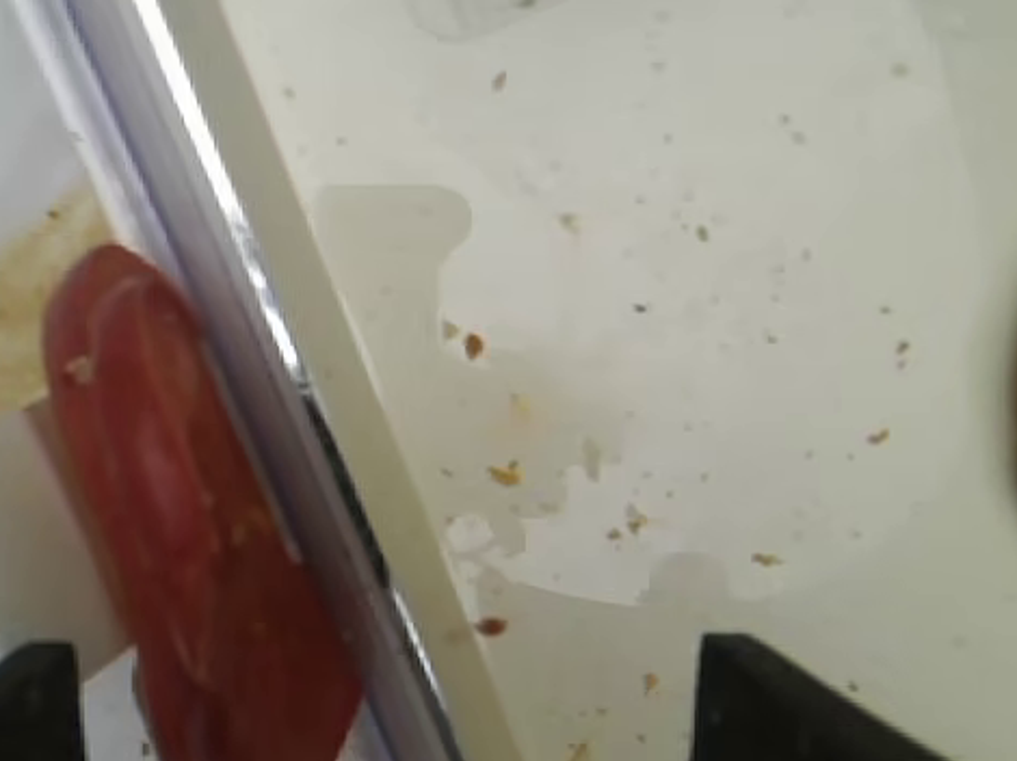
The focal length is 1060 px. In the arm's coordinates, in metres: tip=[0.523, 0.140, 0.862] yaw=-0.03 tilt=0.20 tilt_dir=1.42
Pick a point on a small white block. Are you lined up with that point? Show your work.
Small white block: pixel (18, 539)
Spot straight below the gripper: (373, 555)
Offset right in the image ≈ -0.049 m
Offset up in the image ≈ 0.014 m
Image right, in the arm's axes = (cos(yaw), sin(yaw)) = (cos(-0.03), sin(-0.03)) = (1.000, -0.030)
Image up, in the arm's axes = (-sin(yaw), cos(yaw)) = (0.030, 1.000)
Move = offset right × image right + offset up × image up = -0.049 × (1.000, -0.030) + 0.014 × (0.030, 1.000) = (-0.049, 0.015) m
New position = tip + move = (0.523, 0.140) + (-0.049, 0.015) = (0.474, 0.155) m
Distance to move = √((-0.049)² + 0.015²) = 0.051 m
Lined up (within 0.02 m)? 0.051 ≥ 0.02, so no
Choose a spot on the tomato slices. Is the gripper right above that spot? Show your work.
Tomato slices: pixel (202, 567)
Spot straight below the gripper: (373, 555)
Offset right in the image ≈ -0.024 m
Offset up in the image ≈ 0.009 m
Image right, in the arm's axes = (cos(yaw), sin(yaw)) = (cos(-0.03), sin(-0.03)) = (1.000, -0.030)
Image up, in the arm's axes = (-sin(yaw), cos(yaw)) = (0.030, 1.000)
Move = offset right × image right + offset up × image up = -0.024 × (1.000, -0.030) + 0.009 × (0.030, 1.000) = (-0.024, 0.010) m
New position = tip + move = (0.523, 0.140) + (-0.024, 0.010) = (0.499, 0.150) m
Distance to move = √((-0.024)² + 0.010²) = 0.026 m
Lined up (within 0.02 m)? 0.026 ≥ 0.02, so no
